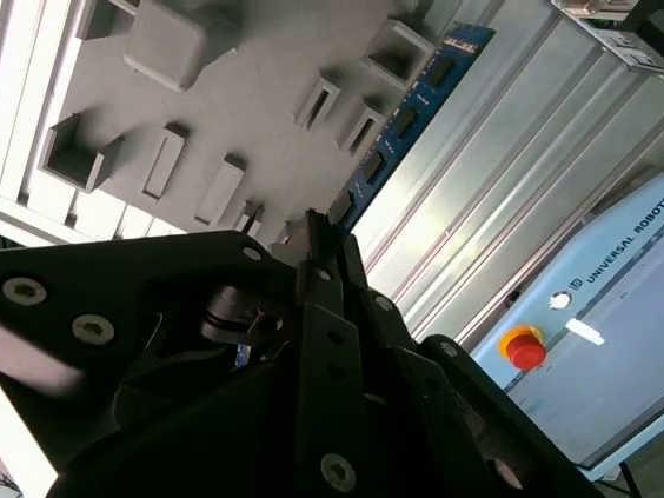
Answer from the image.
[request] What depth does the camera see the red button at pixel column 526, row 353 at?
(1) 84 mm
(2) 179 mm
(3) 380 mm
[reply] (3) 380 mm
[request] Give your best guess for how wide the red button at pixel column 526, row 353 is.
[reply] 28 mm
